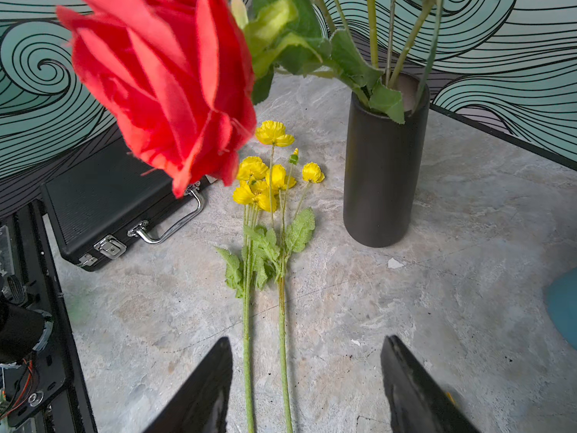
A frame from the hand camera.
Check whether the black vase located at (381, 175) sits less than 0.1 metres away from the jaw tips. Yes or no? No.
